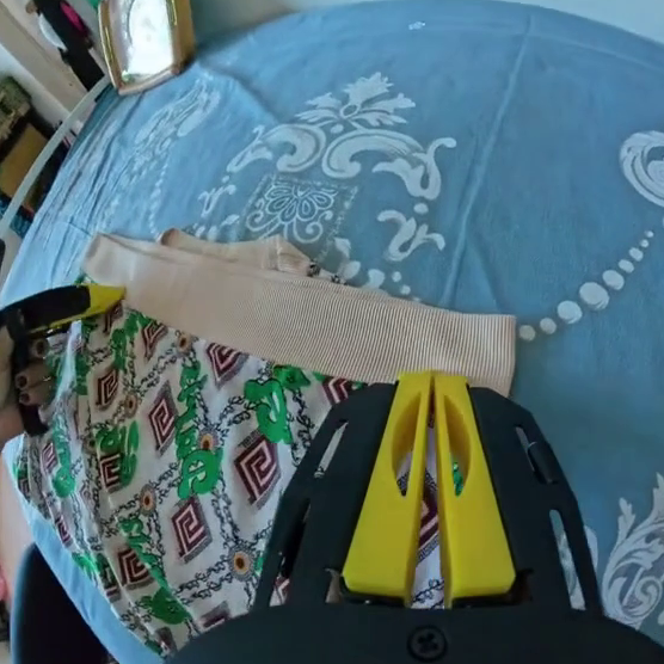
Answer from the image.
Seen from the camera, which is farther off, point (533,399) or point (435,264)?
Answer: point (435,264)
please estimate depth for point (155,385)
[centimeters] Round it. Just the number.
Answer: 33
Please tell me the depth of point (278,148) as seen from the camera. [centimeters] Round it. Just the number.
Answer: 40
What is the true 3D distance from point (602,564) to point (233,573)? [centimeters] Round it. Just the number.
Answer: 28
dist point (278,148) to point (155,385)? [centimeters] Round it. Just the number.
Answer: 30
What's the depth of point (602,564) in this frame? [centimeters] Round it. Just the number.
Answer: 13
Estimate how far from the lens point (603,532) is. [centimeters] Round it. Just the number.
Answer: 14
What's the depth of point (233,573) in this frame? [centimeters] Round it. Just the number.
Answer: 23
